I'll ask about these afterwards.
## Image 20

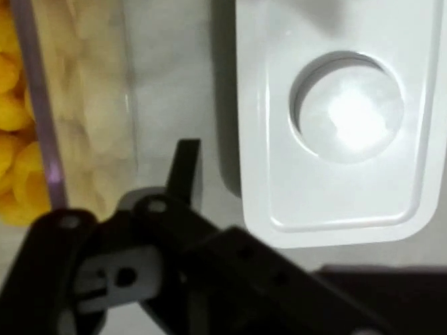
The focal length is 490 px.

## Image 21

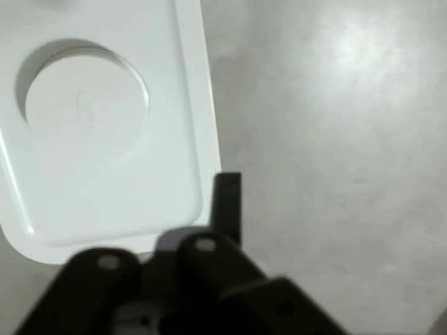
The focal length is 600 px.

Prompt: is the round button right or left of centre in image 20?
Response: Right

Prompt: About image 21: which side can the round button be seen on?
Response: Left

